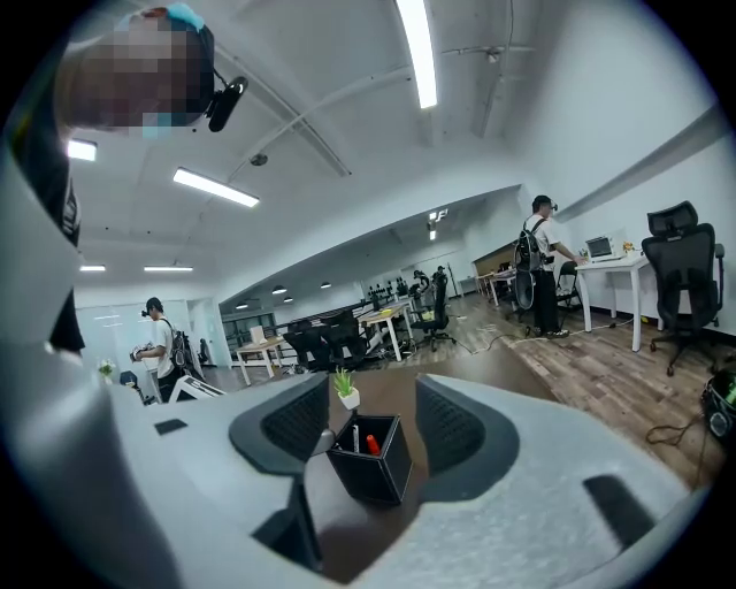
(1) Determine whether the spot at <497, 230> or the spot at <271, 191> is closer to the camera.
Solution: the spot at <271, 191>
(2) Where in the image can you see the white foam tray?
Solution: not found
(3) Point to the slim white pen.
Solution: <355, 437>
